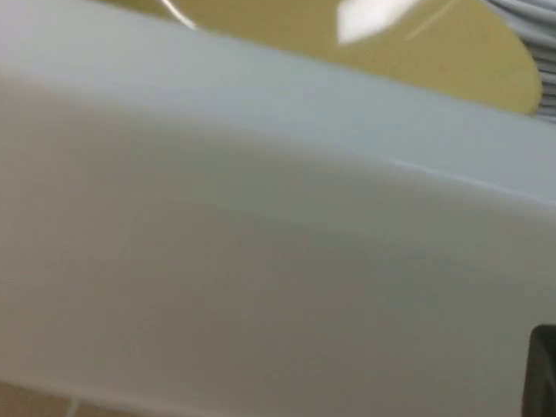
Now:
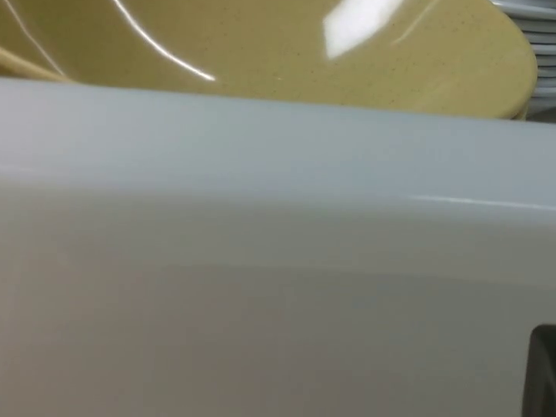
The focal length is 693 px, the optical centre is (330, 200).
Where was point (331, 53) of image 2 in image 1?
[341, 38]
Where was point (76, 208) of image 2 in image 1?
[101, 125]
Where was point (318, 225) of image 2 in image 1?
[341, 185]
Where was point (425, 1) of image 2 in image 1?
[437, 7]
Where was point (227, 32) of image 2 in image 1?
[235, 1]
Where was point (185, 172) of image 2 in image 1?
[218, 108]
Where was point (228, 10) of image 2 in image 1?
out of view
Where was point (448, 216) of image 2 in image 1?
[469, 199]
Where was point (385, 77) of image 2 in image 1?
[386, 74]
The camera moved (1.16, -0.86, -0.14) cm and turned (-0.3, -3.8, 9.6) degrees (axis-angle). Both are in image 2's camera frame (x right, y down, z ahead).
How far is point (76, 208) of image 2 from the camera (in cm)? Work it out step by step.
Same point in image 1: (101, 125)
Lens distortion: small
Corrected for the turn = (101, 125) rotated by (0.3, 3.8, -9.6) degrees = (141, 158)
Parallax in x = 141 - 76 = 65 px
Pixels from centre = 141 - 330 = -189 px
Depth = (focal length · move right - pixels from centre · move ahead) / parallax = (693 · 1.16 - (-189) · (-0.14)) / 65 = (803.88 - 26.46) / 65 = 777.42 / 65 = 12.0 cm
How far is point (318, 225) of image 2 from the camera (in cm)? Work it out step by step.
Same point in image 1: (341, 185)
Lens distortion: small
Corrected for the turn = (341, 185) rotated by (0.3, 3.8, -9.6) degrees = (384, 176)
Parallax in x = 384 - 318 = 66 px
Pixels from centre = 384 - 330 = 54 px
Depth = (focal length · move right - pixels from centre · move ahead) / parallax = (693 · 1.16 - 54 · (-0.14)) / 66 = (803.88 - (-7.56)) / 66 = 811.44 / 66 = 12.3 cm
